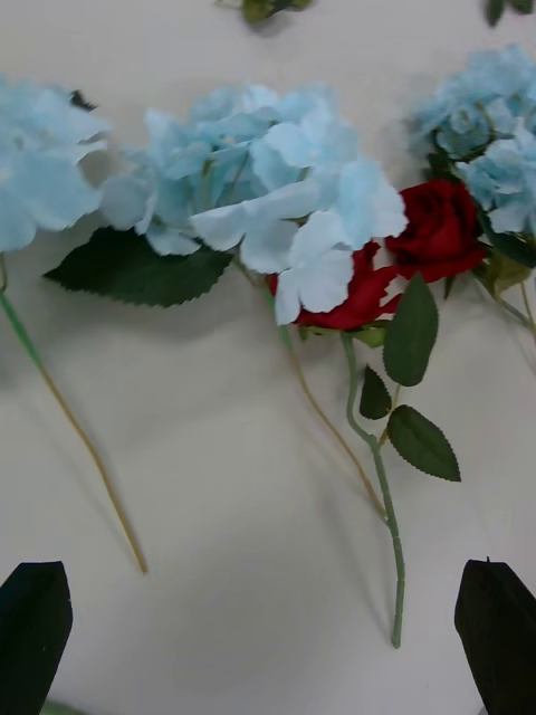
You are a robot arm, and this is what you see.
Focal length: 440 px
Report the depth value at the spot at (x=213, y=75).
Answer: It's 32.1 centimeters away.
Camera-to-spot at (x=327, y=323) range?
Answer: Approximately 27.1 centimeters.
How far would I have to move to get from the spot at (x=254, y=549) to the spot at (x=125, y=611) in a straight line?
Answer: Best guess: 8.6 centimeters.
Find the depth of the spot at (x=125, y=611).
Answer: Around 25.4 centimeters.
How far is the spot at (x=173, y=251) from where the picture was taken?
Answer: That's 23.9 centimeters.
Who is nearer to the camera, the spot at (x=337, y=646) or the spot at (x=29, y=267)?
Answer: The spot at (x=29, y=267) is in front.
